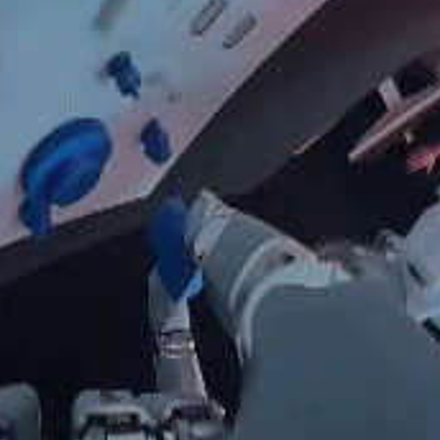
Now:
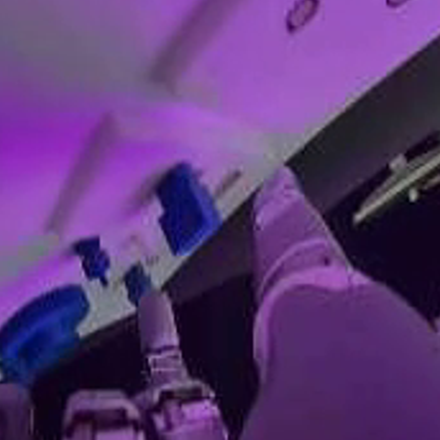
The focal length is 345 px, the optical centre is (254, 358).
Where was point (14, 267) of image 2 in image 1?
[58, 68]
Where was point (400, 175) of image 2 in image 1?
[395, 111]
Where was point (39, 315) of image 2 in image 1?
[68, 137]
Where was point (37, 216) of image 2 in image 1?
[90, 7]
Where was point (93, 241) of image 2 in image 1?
[128, 60]
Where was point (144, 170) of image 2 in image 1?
out of view
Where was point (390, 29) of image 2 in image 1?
out of view
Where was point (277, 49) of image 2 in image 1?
out of view
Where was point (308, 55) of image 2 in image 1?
out of view
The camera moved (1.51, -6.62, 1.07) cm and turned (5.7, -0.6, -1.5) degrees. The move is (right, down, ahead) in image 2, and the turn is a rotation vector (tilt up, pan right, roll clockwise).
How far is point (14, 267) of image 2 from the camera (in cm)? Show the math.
In image 1: (58, 68)
Lens distortion: too large to triangulate
Estimated depth ≈ 12.3 cm
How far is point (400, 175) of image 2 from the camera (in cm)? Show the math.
In image 1: (395, 111)
Lens distortion: too large to triangulate
Estimated depth ≈ 134.6 cm
